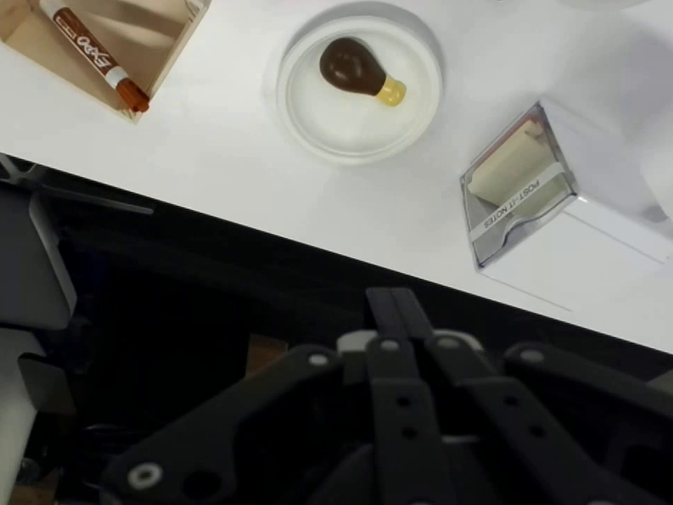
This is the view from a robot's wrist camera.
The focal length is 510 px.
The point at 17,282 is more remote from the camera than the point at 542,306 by 40.2 cm.
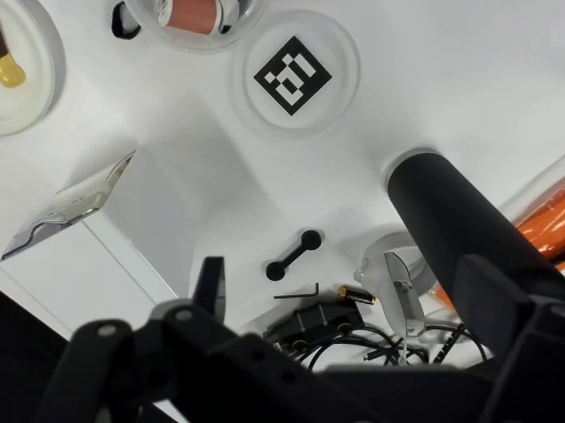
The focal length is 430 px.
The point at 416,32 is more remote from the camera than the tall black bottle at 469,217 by 6.3 cm.
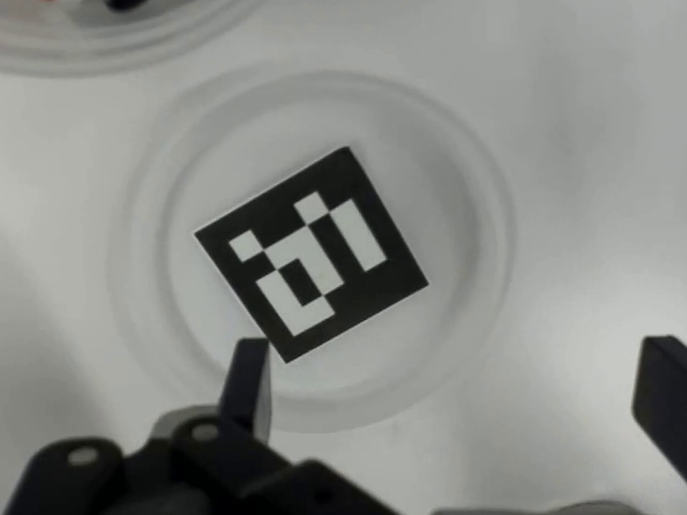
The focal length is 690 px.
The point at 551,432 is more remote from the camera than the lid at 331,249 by 3.6 cm.
